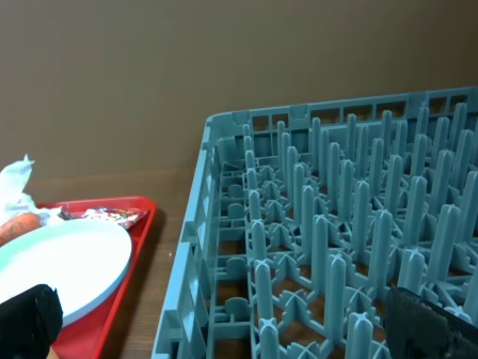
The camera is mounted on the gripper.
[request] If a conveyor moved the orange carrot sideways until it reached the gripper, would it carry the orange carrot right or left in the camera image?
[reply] Right.
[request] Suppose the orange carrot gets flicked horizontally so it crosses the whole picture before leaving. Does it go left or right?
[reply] Right.
